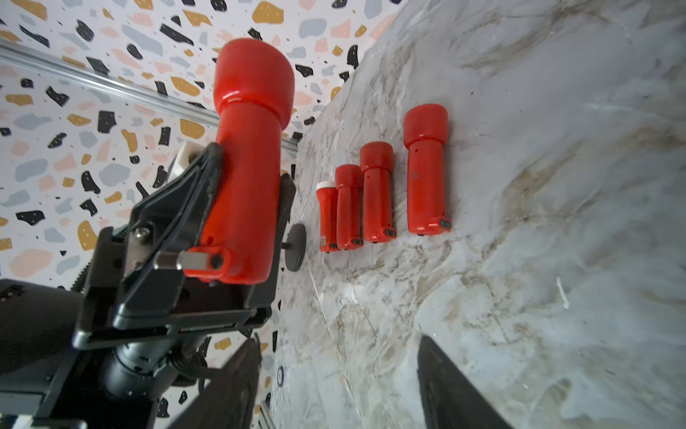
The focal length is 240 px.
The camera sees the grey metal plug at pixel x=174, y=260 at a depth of 0.108 m.
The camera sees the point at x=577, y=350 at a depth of 0.145 m.
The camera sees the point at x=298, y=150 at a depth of 0.769 m.
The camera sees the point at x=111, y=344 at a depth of 0.117 m.
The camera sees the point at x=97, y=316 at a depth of 0.114 m.
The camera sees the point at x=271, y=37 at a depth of 0.484 m.
